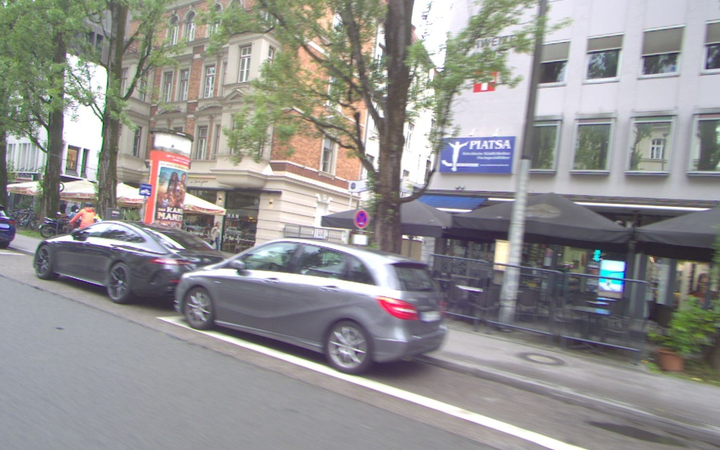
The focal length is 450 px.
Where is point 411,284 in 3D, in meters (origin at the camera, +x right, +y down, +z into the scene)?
(0.61, 0.68, 5.23)

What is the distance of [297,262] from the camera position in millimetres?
6130

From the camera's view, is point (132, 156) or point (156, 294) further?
point (132, 156)

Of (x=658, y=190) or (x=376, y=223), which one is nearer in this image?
(x=376, y=223)

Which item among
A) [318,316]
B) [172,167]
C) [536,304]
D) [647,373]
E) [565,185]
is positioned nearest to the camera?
[318,316]

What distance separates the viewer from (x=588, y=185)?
15226mm

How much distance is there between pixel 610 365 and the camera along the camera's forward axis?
286 inches

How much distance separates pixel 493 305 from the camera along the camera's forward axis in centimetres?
959

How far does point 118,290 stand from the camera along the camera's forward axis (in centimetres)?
821

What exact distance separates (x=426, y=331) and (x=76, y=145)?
43310mm

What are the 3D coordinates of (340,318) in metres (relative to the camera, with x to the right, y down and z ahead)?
(-0.23, 1.10, 5.46)

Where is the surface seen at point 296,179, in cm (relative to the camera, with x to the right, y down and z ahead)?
(-330, -229, 2386)

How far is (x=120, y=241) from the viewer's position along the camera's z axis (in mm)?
8545

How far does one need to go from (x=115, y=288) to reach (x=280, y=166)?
16.1 metres

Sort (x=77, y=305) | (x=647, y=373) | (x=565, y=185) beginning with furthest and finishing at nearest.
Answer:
(x=565, y=185) → (x=77, y=305) → (x=647, y=373)

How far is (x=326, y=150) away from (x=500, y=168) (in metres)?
12.6

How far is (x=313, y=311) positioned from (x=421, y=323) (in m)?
1.36

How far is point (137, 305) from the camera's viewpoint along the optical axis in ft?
26.5

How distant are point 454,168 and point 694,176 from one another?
797 centimetres

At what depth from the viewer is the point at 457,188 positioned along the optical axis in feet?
58.9

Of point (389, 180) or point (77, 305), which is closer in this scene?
point (77, 305)

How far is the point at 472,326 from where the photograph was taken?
31.7 ft

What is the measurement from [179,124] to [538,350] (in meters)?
27.1
